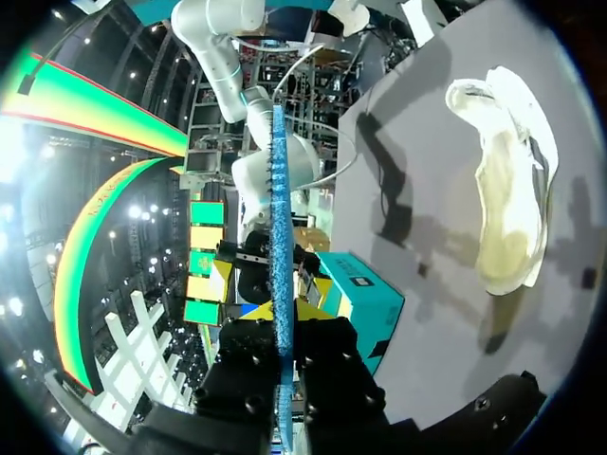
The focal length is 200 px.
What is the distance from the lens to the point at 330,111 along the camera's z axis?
2282 millimetres

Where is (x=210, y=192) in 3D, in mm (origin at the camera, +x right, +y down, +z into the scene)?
(-3101, -1216, 6671)

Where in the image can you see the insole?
(281, 264)

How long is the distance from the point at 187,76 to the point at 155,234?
5275mm

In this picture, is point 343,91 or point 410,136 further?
point 343,91

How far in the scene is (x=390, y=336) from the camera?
0.414 m

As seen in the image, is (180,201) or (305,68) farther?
(180,201)

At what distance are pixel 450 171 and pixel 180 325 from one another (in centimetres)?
852.6

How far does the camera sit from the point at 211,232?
687.1cm

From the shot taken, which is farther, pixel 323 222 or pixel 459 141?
pixel 323 222

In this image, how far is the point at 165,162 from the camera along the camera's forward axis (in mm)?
4788

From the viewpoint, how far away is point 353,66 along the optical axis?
212.6 centimetres

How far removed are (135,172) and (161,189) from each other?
1528 millimetres

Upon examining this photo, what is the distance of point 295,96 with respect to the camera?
214.6 centimetres

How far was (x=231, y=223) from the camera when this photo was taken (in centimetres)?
685.6

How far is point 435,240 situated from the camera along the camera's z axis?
323 millimetres

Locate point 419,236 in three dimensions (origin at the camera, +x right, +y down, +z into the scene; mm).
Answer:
(264, 21, 374)

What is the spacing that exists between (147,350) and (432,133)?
705.4cm
